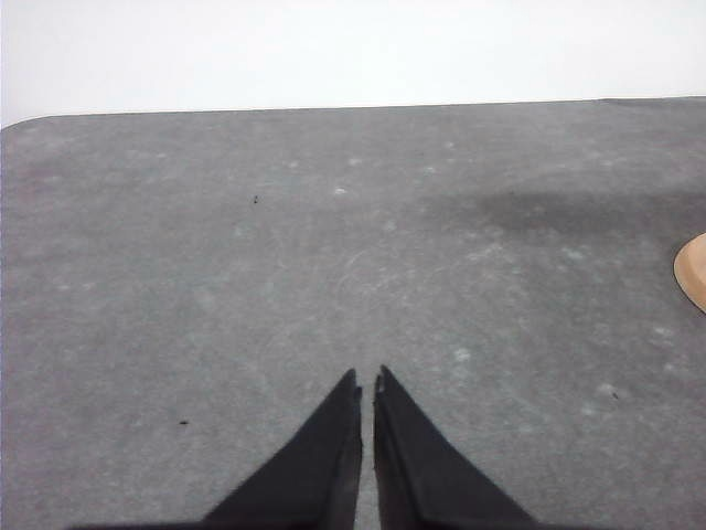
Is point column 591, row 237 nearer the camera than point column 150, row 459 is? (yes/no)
no
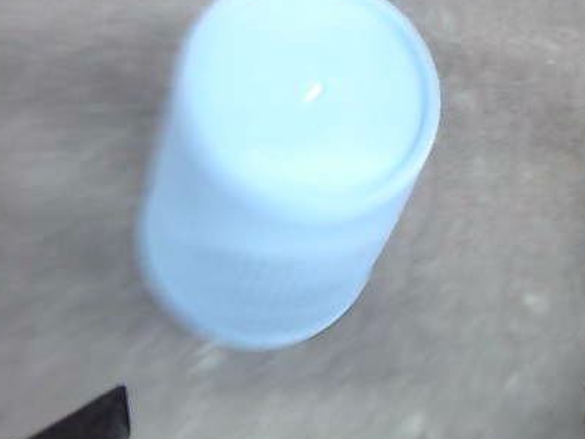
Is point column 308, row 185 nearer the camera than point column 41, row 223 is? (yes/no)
yes
